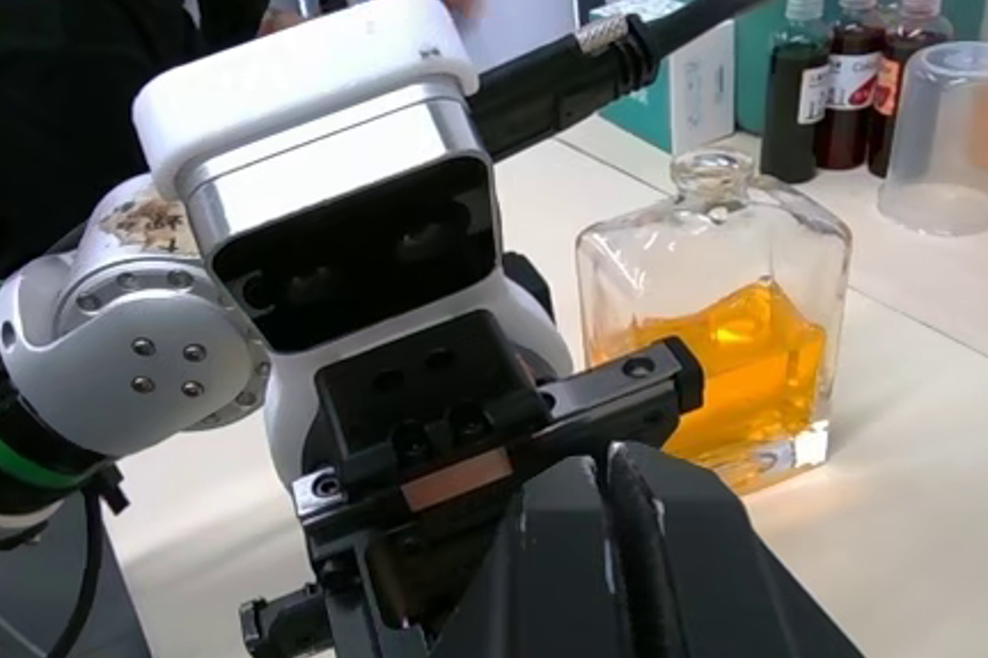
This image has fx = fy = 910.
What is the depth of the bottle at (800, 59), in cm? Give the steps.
Real size ≈ 3.5 cm
Edge pixels: (771, 56), (828, 62)
Size in pixels = √((828 − 771)² + (62 − 56)²) = 57 px
Depth = focal length × real size ÷ size in pixels = 910 × 3.5 ÷ 57 = 55.9 cm
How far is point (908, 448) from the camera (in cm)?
39.4
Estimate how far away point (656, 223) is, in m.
0.334
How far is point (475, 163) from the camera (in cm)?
12.8
